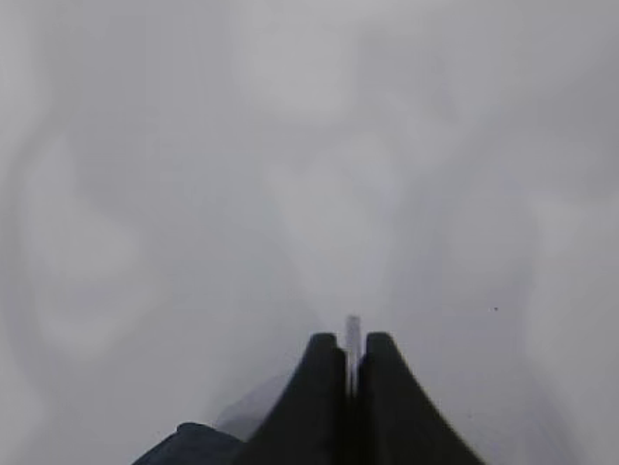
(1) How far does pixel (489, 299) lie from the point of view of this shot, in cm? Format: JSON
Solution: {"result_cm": 23.5}
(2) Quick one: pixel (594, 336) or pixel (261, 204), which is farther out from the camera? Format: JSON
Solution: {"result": "pixel (261, 204)"}
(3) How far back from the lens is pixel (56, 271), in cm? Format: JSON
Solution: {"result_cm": 30.7}
